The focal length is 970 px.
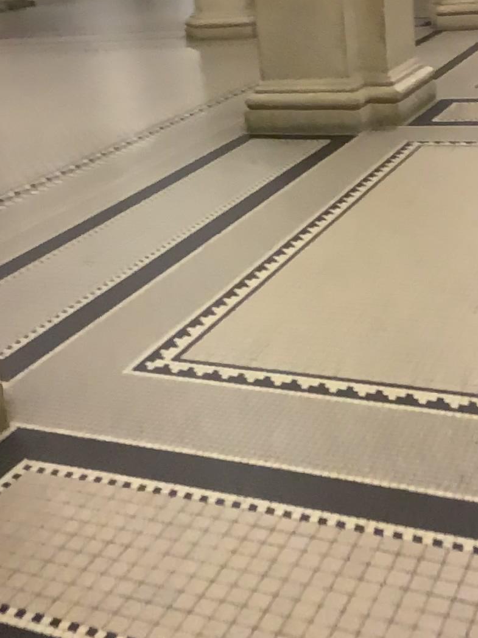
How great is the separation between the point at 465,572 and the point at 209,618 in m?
0.47

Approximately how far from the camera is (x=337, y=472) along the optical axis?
220cm

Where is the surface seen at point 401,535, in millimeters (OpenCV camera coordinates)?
(320, 424, 1946)

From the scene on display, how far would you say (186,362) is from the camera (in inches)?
111

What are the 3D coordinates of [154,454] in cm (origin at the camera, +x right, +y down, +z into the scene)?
(-20, 32, 237)

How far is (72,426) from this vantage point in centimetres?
254

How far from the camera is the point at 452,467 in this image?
7.07 feet

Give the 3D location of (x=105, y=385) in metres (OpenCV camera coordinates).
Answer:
(-0.37, 0.18, 2.74)

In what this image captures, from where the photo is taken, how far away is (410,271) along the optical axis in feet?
10.7

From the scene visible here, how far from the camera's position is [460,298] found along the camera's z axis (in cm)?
299

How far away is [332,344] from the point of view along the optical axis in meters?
2.81

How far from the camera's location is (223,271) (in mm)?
3466

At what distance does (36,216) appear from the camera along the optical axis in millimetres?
4335
